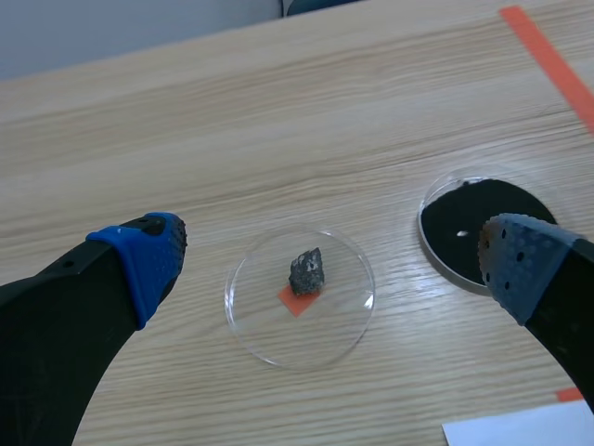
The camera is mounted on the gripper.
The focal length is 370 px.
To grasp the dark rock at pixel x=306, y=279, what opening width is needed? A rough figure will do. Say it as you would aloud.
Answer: two centimetres
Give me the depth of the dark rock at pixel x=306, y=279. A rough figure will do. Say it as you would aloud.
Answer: twenty-one centimetres
